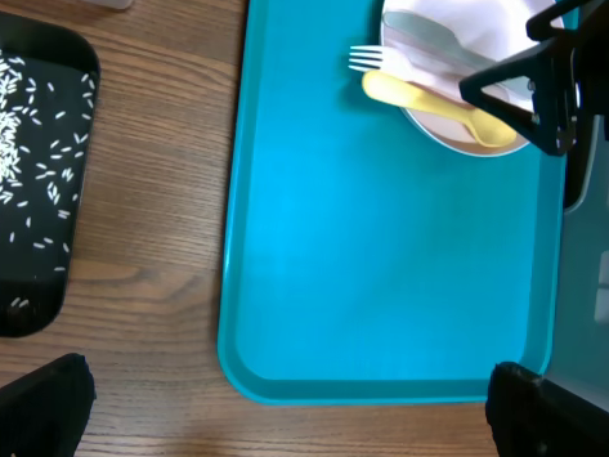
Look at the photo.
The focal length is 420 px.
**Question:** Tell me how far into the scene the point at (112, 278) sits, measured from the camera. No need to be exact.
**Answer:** 288 millimeters

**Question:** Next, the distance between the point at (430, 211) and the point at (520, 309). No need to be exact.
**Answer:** 133 millimeters

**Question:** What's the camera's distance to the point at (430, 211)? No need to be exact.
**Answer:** 365 millimeters

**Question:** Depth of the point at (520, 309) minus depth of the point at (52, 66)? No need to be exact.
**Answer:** 120 millimeters

